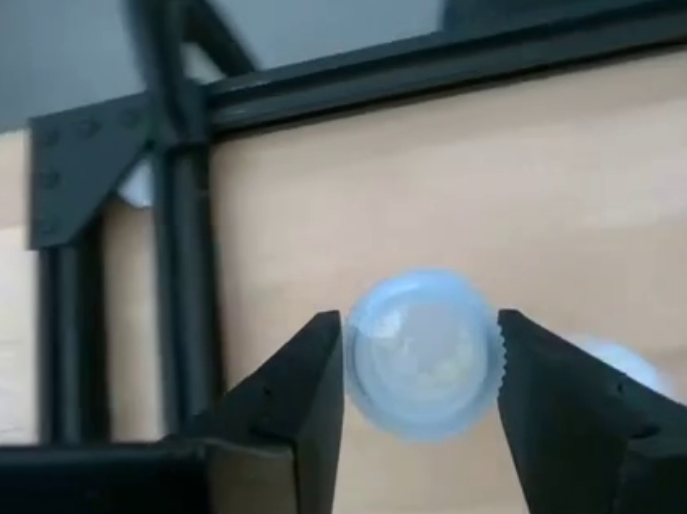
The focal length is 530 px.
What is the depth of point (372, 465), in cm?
20.4
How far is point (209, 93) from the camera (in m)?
0.225
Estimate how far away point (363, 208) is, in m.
0.223
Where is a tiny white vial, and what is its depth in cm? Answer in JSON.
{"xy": [425, 353], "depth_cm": 9.9}
